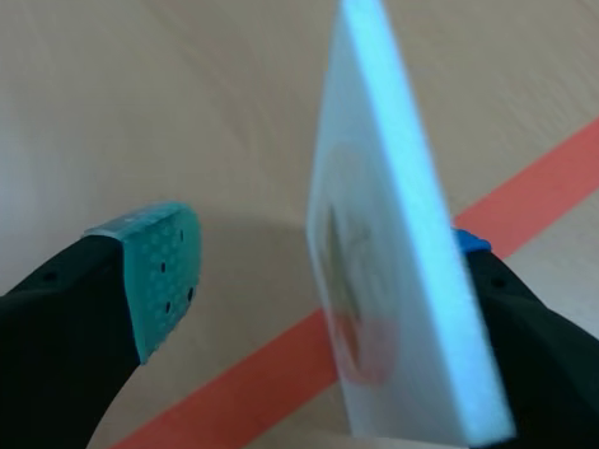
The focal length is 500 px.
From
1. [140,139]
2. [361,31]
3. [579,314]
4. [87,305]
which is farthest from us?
[140,139]

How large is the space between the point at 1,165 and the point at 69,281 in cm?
8.9

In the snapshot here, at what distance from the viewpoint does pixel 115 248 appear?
0.115 m

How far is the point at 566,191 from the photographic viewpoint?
161 millimetres

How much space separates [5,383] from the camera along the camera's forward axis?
8.4cm

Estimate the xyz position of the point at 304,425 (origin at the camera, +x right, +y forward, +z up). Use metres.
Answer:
(0.002, 0.139, -0.056)

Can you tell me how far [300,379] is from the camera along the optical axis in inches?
5.64

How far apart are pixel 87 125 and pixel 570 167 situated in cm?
16.6

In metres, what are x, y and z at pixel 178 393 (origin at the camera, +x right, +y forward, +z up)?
(-0.034, 0.143, -0.047)

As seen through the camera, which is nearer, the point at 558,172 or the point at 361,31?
the point at 361,31

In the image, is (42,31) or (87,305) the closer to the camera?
(87,305)

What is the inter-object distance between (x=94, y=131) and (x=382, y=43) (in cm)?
13.3

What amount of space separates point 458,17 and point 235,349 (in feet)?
0.481

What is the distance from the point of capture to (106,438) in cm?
13.9

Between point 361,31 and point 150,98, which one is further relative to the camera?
point 150,98

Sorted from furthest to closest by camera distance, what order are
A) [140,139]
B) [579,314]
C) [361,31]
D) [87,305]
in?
[140,139] > [579,314] > [87,305] > [361,31]

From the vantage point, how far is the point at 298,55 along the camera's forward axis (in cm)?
18.1

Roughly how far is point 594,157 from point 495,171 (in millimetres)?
37

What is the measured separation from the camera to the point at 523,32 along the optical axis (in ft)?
0.602

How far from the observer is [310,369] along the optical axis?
0.473 ft

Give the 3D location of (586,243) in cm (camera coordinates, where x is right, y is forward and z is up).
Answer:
(9.4, 15.5, -0.6)

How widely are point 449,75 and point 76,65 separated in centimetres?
13.4

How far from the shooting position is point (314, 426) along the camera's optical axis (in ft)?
0.456
